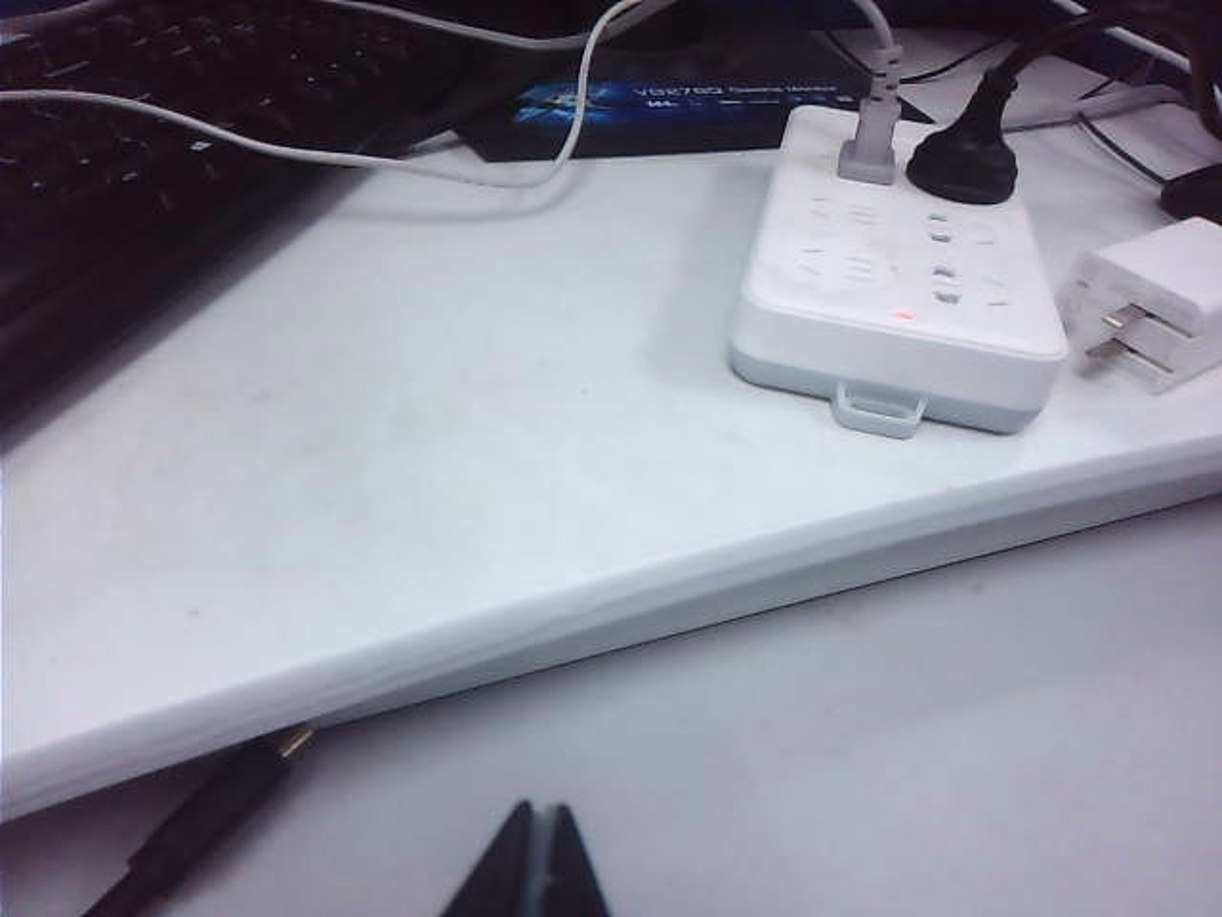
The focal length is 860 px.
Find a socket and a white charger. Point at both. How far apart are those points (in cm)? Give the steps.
Socket: pixel (898, 266), depth ≈ 25.9 cm
White charger: pixel (1150, 300), depth ≈ 26.3 cm
Difference across the image ≈ 7.8 cm
Depth difference = 26.3 - 25.9 = 0.4 cm
Distance = √(difference across the image² + depth difference²) = √(7.8² + 0.4²) = 7.8 cm
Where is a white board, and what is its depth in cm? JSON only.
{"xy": [419, 478], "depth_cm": 21.0}
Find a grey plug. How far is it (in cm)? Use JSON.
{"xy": [871, 140], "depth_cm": 30.8}
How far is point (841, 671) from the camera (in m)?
0.229
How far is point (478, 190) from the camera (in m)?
0.337
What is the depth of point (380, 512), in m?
0.200
